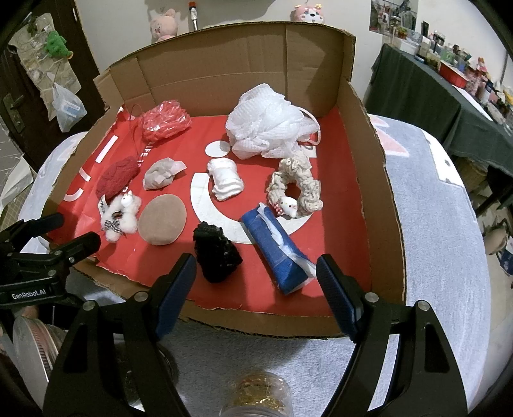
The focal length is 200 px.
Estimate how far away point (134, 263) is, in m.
0.168
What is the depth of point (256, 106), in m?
0.181
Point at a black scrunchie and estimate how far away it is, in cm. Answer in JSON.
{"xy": [216, 253], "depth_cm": 14.4}
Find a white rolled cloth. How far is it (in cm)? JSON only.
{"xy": [225, 180], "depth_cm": 18.4}
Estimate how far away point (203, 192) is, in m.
0.202
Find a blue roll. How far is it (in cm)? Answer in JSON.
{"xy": [277, 252], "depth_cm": 14.8}
